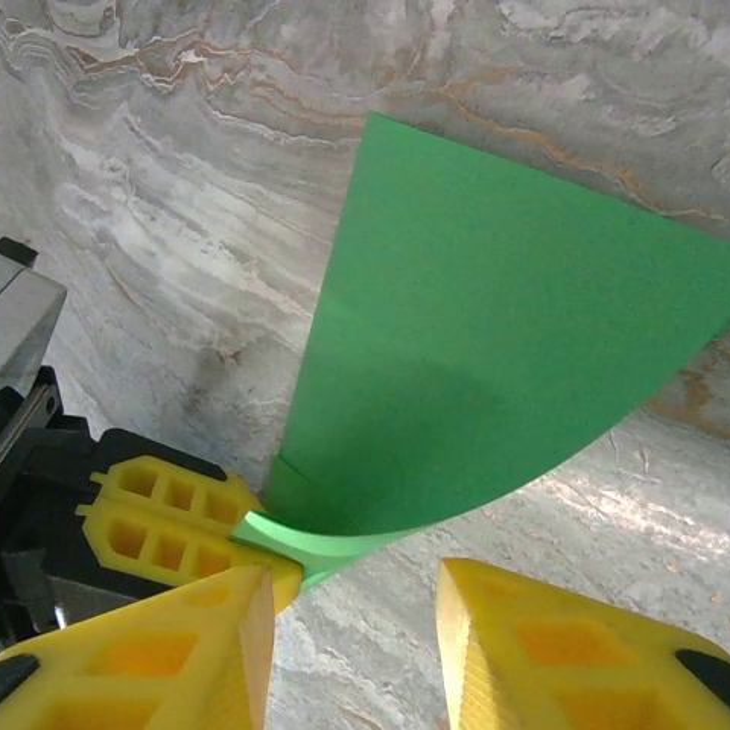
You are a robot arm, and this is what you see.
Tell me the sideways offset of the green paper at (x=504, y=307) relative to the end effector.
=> right 0.033 metres
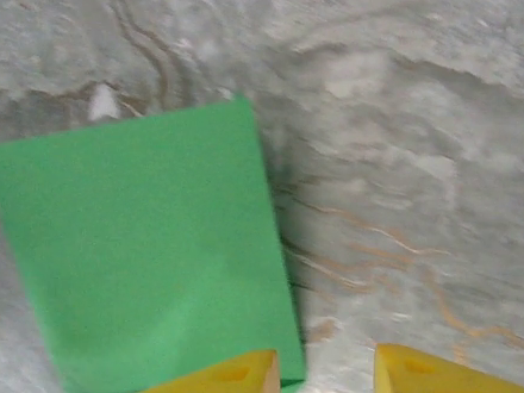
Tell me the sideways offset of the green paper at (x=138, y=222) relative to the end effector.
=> left 0.063 metres
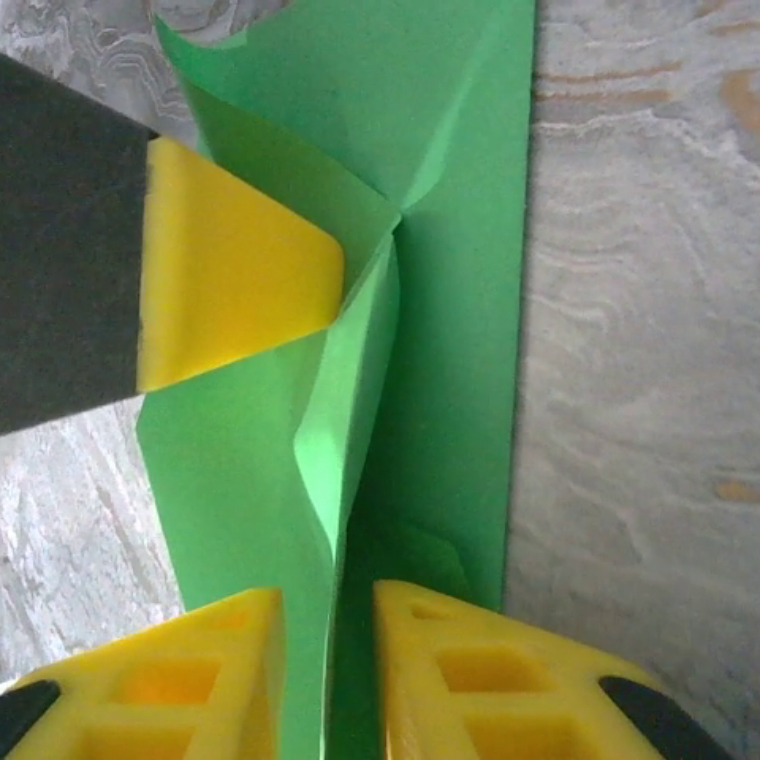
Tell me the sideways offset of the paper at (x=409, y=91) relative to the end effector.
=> right 0.015 metres
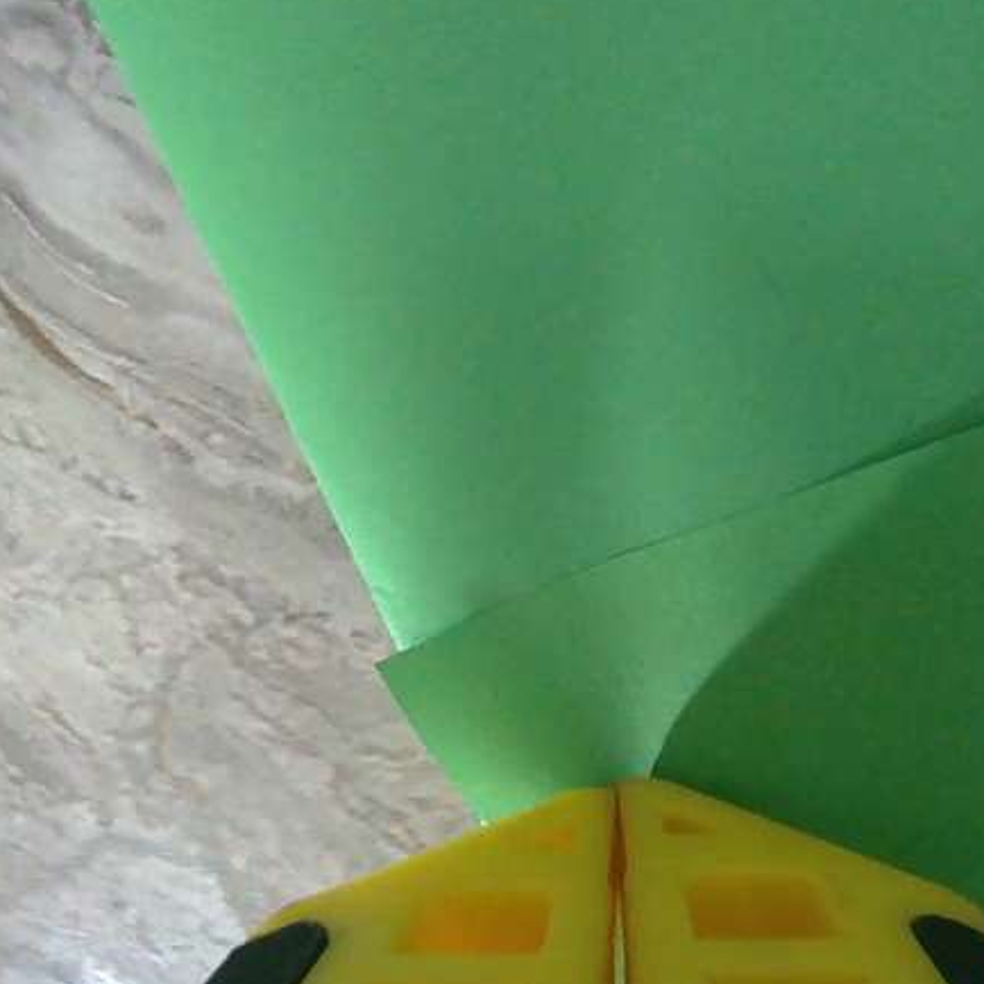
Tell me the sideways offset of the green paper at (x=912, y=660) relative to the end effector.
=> right 0.026 metres
